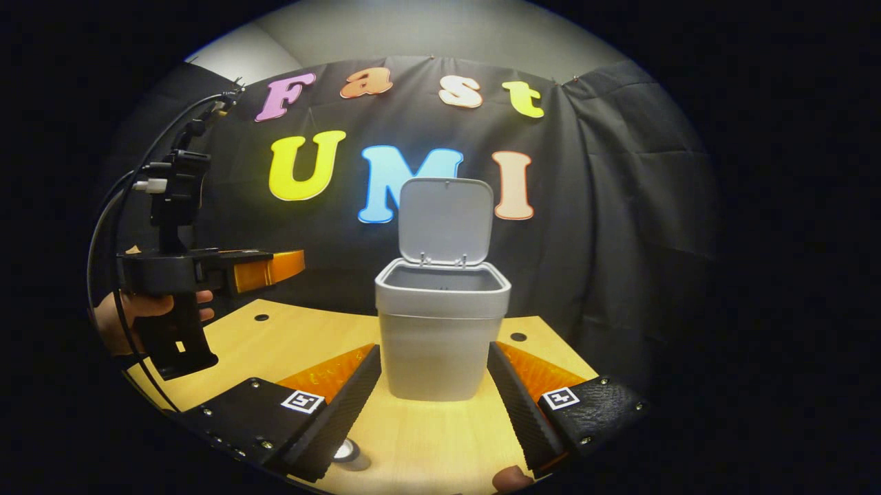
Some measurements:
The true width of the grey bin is nineteen centimetres.
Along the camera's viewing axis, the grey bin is forty-four centimetres out.
